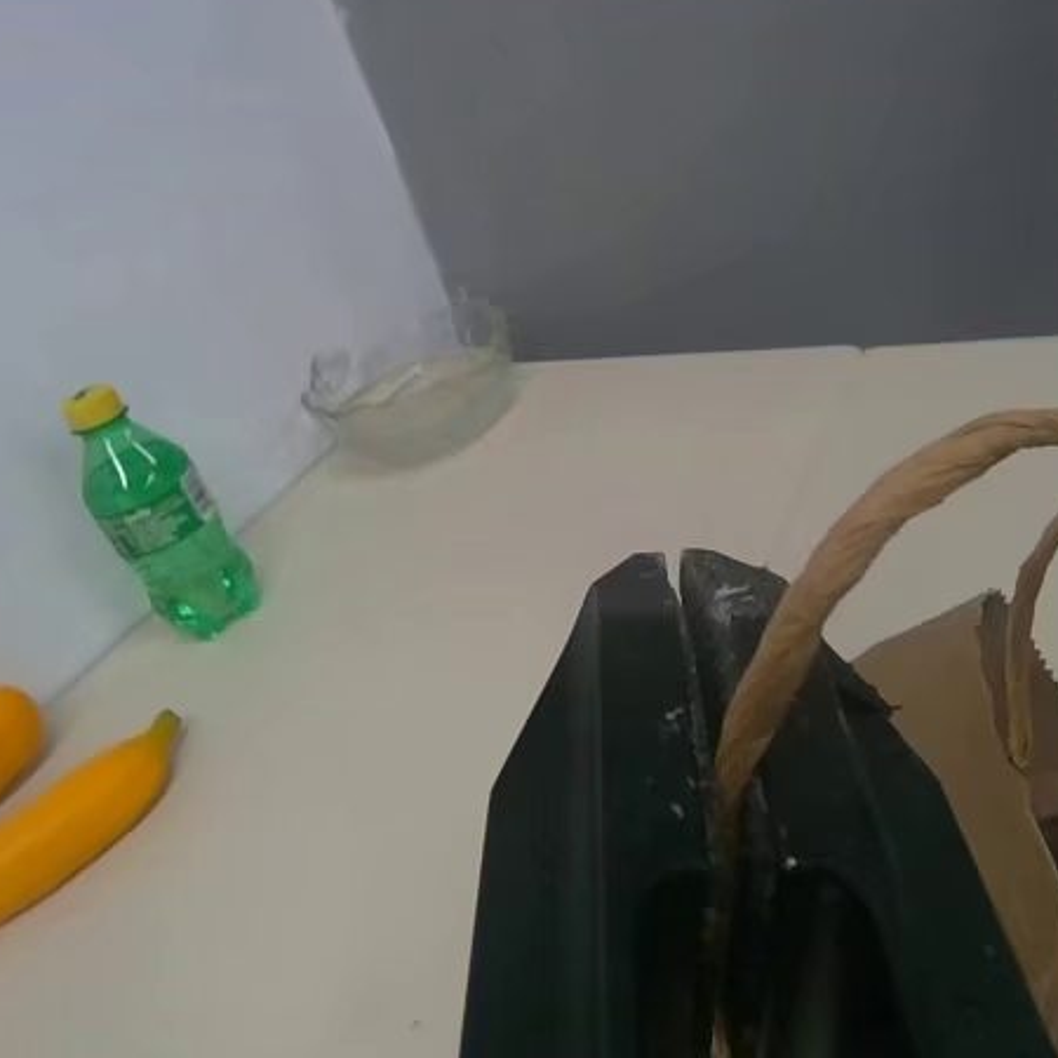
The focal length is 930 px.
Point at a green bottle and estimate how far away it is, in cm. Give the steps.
Location: (149, 504)
Opposite edges: (80, 390), (227, 626)
Apparent size = √((227 - 80)² + (626 - 390)²) = 278 px
Actual size ≈ 16.7 cm
Distance from the camera = focal length × actual size / apparent size = 930 × 16.7 / 278 = 55.9 cm
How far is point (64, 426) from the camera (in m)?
0.575
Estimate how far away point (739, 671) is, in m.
0.067
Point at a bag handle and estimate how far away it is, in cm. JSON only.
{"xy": [918, 483], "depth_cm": 6.8}
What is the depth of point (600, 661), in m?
0.072
